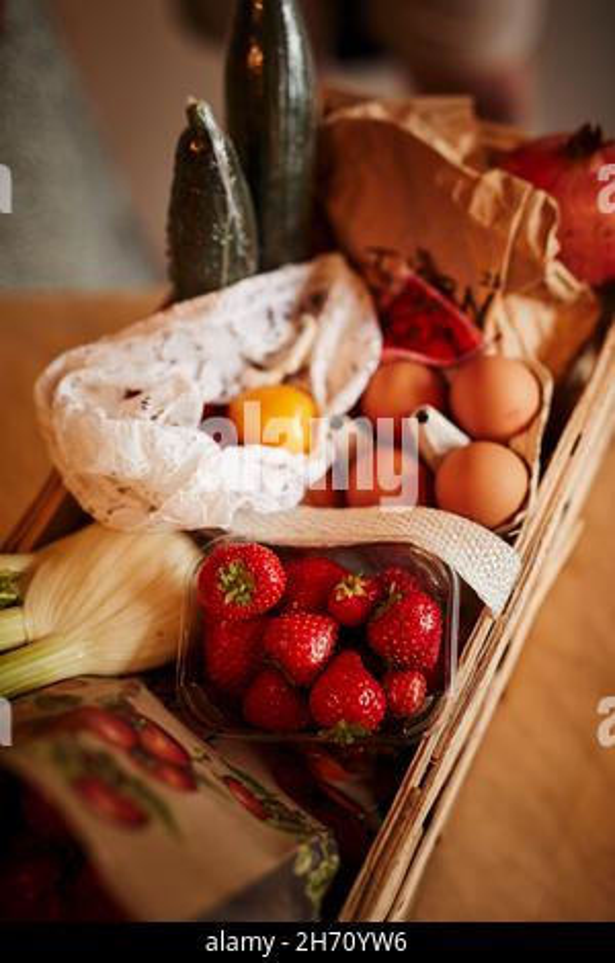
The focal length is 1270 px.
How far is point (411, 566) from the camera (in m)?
0.603
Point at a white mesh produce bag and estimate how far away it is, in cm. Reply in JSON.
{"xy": [191, 369], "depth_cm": 66.7}
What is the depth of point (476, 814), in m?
0.671
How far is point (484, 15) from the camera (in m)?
0.928
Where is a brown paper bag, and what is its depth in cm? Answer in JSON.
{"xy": [454, 218], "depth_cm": 69.4}
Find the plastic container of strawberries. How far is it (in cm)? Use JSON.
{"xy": [353, 560], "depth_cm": 61.2}
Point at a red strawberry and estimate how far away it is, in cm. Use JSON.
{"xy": [240, 580], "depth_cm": 58.7}
